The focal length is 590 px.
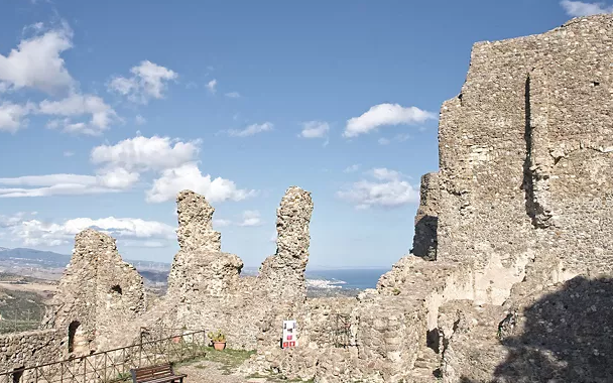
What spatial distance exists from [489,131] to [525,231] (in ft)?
14.6

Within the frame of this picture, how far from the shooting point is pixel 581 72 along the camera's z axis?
23.1 meters

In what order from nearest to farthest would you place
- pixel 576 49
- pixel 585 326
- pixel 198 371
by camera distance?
pixel 585 326 → pixel 198 371 → pixel 576 49

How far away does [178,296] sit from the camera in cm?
2566

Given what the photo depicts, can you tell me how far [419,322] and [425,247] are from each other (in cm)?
1356

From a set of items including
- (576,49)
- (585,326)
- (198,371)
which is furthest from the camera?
(576,49)

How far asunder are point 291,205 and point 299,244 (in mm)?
1592

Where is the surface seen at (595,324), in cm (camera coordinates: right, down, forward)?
(769, 353, 1585)

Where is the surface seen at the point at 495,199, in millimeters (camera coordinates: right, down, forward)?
(7705, 311, 24239)

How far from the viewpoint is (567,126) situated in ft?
75.9

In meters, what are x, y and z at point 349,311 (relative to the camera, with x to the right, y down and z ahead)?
(1.71, 4.81, 23.66)

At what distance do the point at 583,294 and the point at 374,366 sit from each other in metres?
6.25

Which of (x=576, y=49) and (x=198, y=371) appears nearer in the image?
(x=198, y=371)

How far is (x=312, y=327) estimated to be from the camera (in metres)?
20.9

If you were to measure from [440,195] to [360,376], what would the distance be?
1060 cm

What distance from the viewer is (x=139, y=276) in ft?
89.1

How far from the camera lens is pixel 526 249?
75.8 ft

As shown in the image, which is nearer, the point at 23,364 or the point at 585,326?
the point at 585,326

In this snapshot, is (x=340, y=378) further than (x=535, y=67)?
No

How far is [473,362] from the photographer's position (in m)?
16.0

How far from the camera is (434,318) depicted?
20147mm

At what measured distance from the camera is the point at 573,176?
22.7m

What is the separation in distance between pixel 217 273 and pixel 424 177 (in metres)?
15.0
